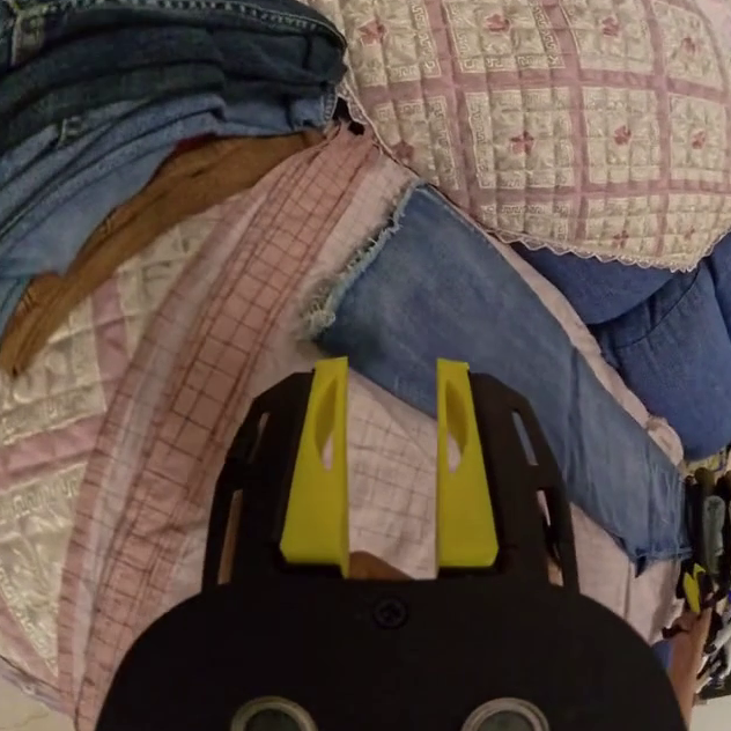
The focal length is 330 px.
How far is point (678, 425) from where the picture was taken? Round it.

0.87 metres

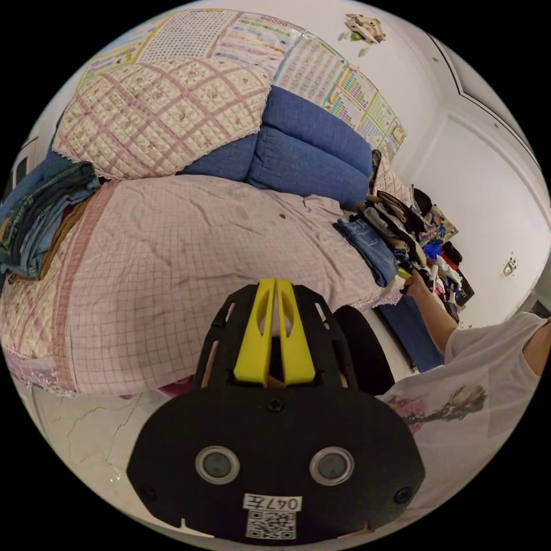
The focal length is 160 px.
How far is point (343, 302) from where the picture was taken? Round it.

0.57 metres

